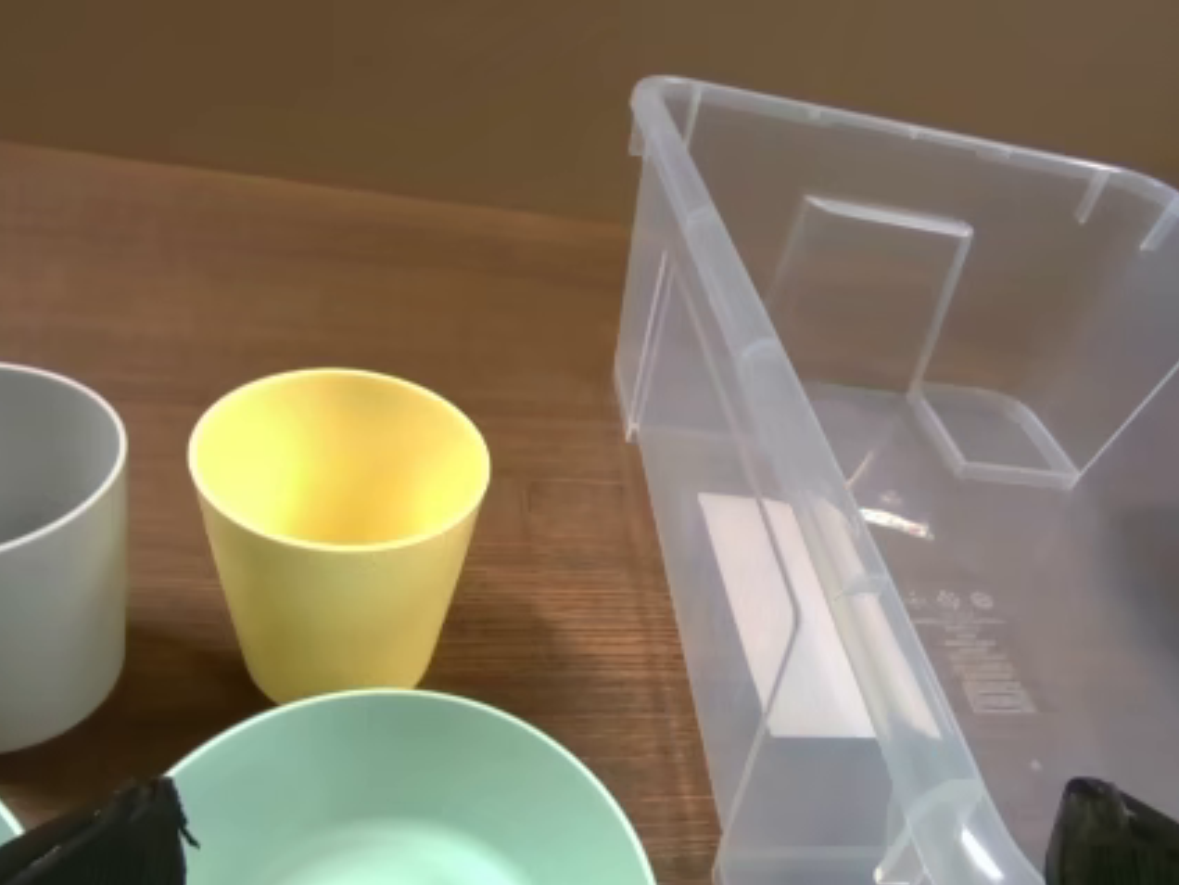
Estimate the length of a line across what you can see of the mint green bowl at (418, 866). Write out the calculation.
Real size ≈ 10.3 cm
Edge pixels: (201, 846), (640, 846)
Size in pixels = 640 − 201 = 439 px
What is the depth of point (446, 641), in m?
0.306
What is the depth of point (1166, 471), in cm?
42.3
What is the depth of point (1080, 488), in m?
0.461
